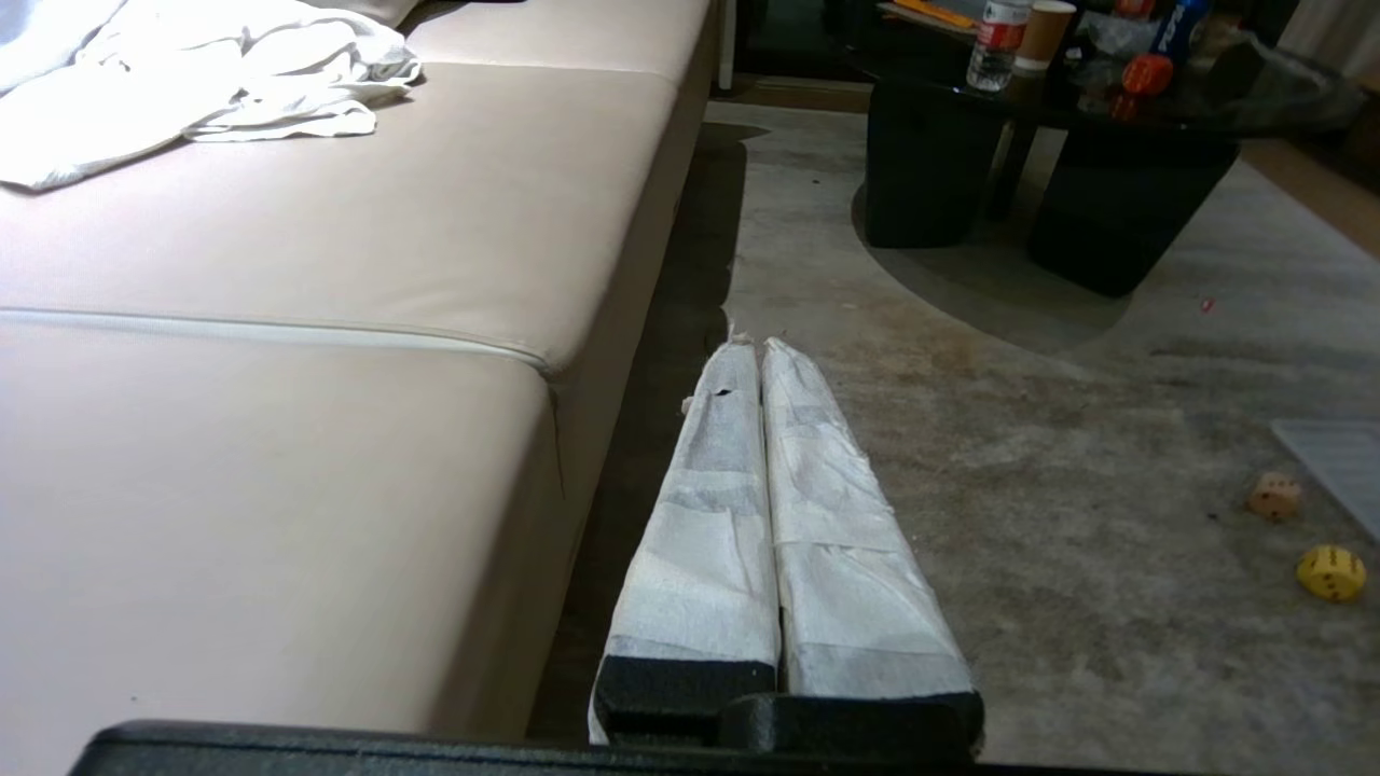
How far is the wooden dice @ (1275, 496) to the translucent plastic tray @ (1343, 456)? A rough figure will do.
Between the wooden dice @ (1275, 496) and the translucent plastic tray @ (1343, 456), the distance is 261 millimetres.

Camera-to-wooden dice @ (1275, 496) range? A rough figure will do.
From the lens, the wooden dice @ (1275, 496) is about 989 millimetres away.

